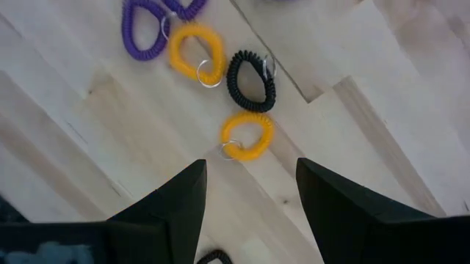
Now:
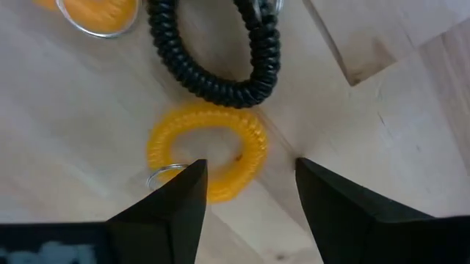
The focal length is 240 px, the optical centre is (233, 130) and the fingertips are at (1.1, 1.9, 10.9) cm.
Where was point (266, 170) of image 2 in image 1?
[273, 144]
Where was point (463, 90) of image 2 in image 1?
[356, 106]
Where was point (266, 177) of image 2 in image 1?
[273, 148]
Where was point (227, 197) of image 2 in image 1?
[254, 157]
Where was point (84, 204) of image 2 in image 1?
[181, 165]
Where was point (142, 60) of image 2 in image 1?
[221, 95]
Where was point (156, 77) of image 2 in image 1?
[226, 103]
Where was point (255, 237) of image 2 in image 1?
[269, 186]
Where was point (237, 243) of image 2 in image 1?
[259, 191]
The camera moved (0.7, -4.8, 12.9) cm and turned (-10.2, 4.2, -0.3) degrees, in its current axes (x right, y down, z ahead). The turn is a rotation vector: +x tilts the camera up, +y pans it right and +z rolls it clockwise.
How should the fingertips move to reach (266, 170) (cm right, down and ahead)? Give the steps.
In image 1: (273, 144)
Lens distortion: small
With the camera's turn undone = (273, 144) rotated by (10.2, -4.2, 0.3) degrees = (255, 101)
Shift in y = 101 - 170 = -69 px
Pixels from centre = 101 - 130 = -29 px
Depth = (focal length · move down - pixels from centre · move ahead) / shift = (240 · (-4.8) - (-29) · 12.9) / (-69) = (-1152 - (-374.1)) / (-69) = -777.9 / (-69) = 11.3 cm
Right of the camera = (x - centre x) · depth / focal length = (266 - 233) · 11.3 / 240 = 1.6 cm
Down from the camera = (y - centre y) · depth / focal length = (170 - 130) · 11.3 / 240 = 1.9 cm
Offset = (right, down, depth) - fingertips = (1.6, 1.9, 11.3) - (1.1, 1.9, 10.9) = (0.5, 0.0, 0.4) cm
Is that point where the fingertips would close? yes
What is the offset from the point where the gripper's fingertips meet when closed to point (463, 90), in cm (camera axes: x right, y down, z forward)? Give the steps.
In image 1: (356, 106)
Lens distortion: small
With the camera's turn undone = (356, 106) rotated by (10.2, -4.2, 0.3) degrees = (338, 64)
Shift in x = 338 - 463 = -125 px
Pixels from centre = 338 - 233 = 105 px
Depth = (focal length · move right - pixels from centre · move ahead) / shift = (240 · 0.7 - 105 · 12.9) / (-125) = (168 - 1354.5) / (-125) = -1186.5 / (-125) = 9.5 cm
Right of the camera = (x - centre x) · depth / focal length = (463 - 233) · 9.5 / 240 = 9.1 cm
Down from the camera = (y - centre y) · depth / focal length = (90 - 130) · 9.5 / 240 = -1.6 cm
Offset = (right, down, depth) - fingertips = (9.1, -1.6, 9.5) - (1.1, 1.9, 10.9) = (8.0, -3.5, -1.4) cm
Is that point where the fingertips would close? no
